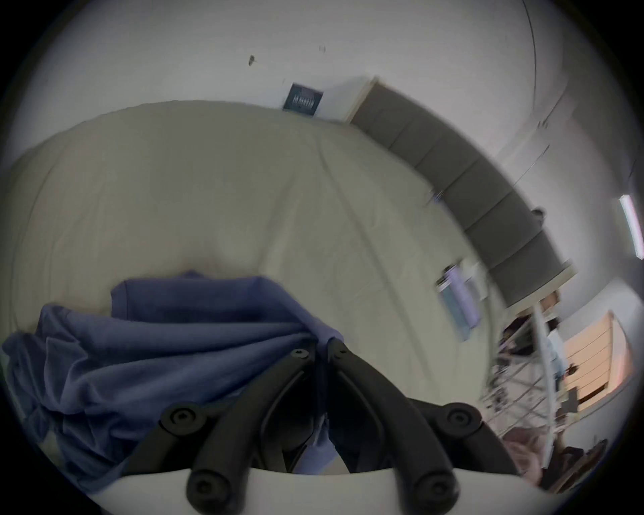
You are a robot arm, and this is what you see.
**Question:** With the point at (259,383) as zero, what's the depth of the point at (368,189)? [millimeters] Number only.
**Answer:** 262

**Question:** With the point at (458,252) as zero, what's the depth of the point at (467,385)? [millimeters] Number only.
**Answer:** -176

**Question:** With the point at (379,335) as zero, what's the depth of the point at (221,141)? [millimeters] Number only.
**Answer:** 74

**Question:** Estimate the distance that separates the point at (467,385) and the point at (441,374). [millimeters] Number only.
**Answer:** 80

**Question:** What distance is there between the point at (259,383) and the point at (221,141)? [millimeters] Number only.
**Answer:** 350

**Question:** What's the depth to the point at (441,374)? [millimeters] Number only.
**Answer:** 186

